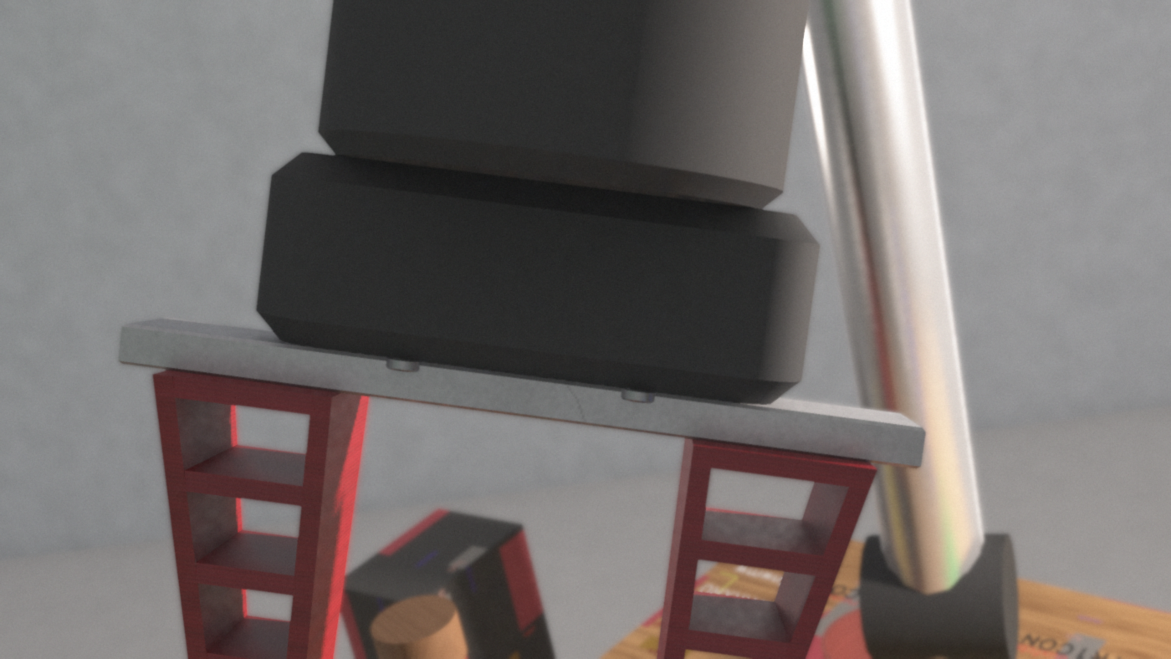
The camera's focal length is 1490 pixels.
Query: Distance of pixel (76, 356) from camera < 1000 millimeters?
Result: no
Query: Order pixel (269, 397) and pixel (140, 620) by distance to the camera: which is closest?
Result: pixel (269, 397)
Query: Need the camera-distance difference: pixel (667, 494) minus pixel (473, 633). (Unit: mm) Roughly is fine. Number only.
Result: 2195
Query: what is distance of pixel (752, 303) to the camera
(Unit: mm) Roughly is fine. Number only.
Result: 209
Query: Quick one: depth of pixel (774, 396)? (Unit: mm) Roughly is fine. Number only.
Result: 215
